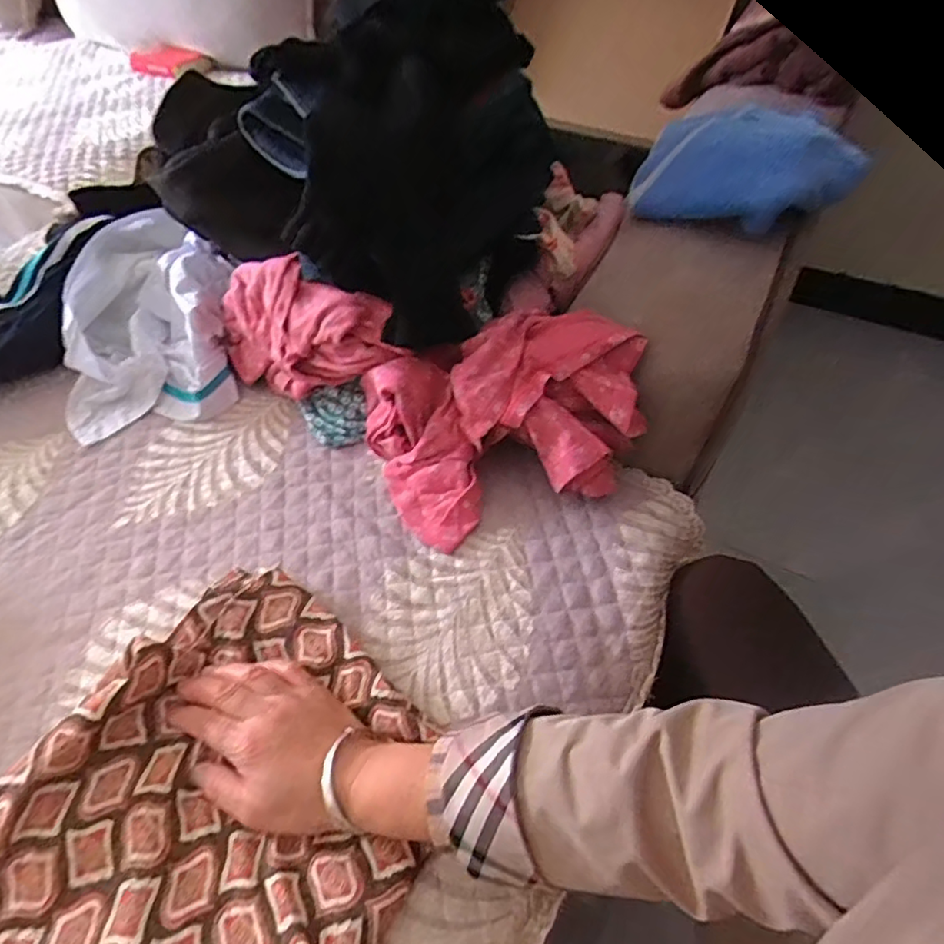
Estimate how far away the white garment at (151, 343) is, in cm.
67.6
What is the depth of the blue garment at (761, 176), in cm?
62.1
